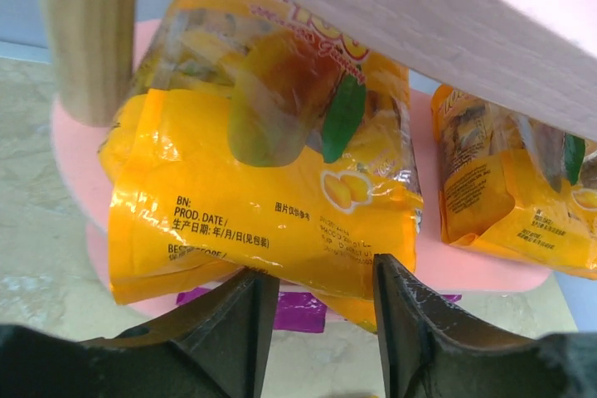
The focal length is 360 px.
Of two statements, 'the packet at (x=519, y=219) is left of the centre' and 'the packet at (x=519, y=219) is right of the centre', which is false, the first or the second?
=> the first
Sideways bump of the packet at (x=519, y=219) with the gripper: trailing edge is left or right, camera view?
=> left
